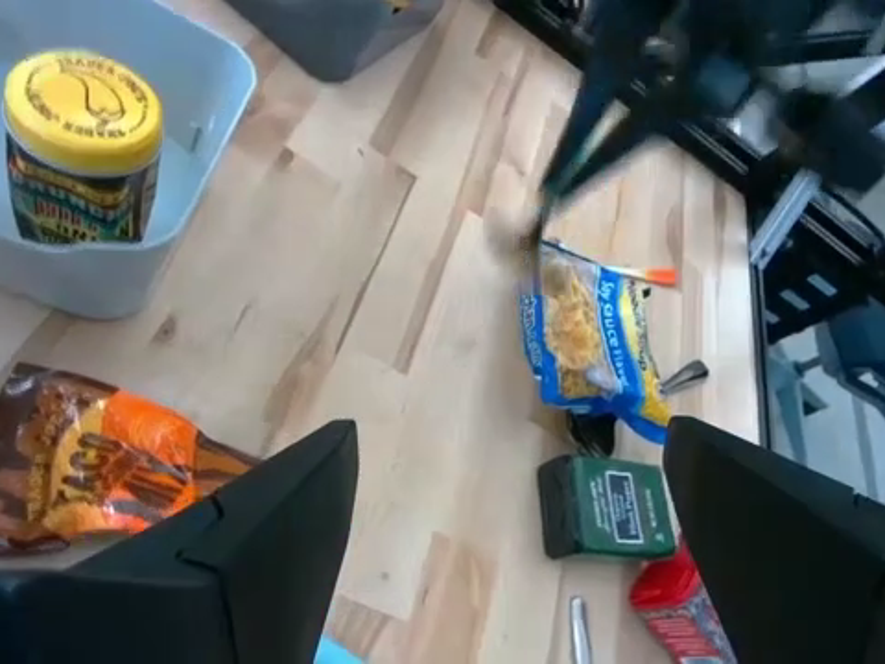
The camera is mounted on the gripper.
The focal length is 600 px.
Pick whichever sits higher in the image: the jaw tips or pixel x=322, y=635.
The jaw tips are higher in the image.
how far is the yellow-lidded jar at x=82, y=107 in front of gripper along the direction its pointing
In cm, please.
The yellow-lidded jar at x=82, y=107: 12.6 cm.
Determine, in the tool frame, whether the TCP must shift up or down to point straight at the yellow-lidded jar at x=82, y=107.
Go up.
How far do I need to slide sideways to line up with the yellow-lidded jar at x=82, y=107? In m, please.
That's 0.143 m left.
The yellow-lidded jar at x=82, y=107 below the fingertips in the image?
No.
